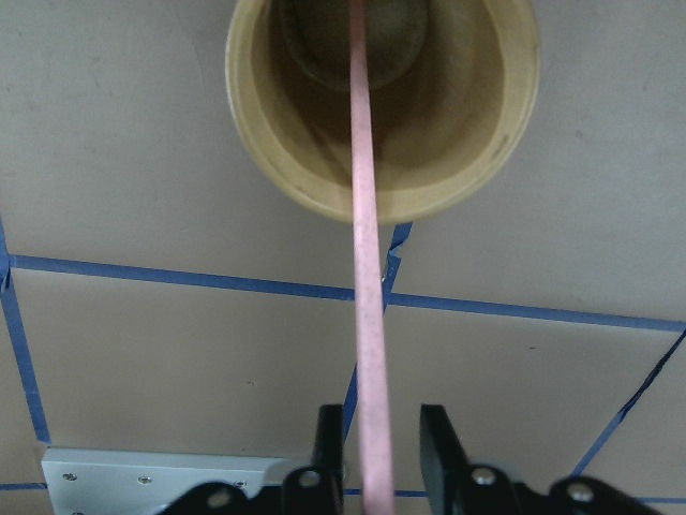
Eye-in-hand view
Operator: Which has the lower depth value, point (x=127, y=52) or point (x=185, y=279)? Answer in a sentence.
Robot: In the comparison between point (x=127, y=52) and point (x=185, y=279), the closer to the camera is point (x=127, y=52).
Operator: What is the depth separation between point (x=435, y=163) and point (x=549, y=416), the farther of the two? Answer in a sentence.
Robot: From the viewpoint, point (x=549, y=416) is farther than point (x=435, y=163) by approximately 10.2 in.
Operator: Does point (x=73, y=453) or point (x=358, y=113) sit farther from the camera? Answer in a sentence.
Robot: Depth comparison of point (x=73, y=453) and point (x=358, y=113): the farther is point (x=73, y=453).
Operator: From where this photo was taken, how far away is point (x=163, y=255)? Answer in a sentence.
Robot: From the viewpoint of this photo, point (x=163, y=255) is 12.0 in away.
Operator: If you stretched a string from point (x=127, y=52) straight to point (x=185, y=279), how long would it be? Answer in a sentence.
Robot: The straight-line distance between point (x=127, y=52) and point (x=185, y=279) is 5.4 in.
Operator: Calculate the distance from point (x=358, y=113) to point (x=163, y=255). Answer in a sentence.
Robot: The direct distance between point (x=358, y=113) and point (x=163, y=255) works out to 7.5 in.
